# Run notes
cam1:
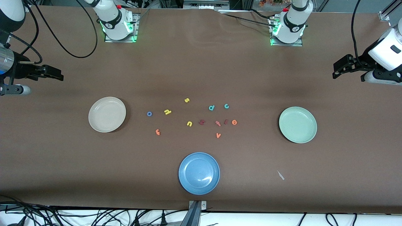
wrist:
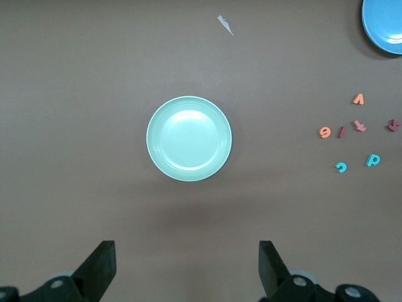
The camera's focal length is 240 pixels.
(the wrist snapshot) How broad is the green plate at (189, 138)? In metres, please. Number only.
0.198

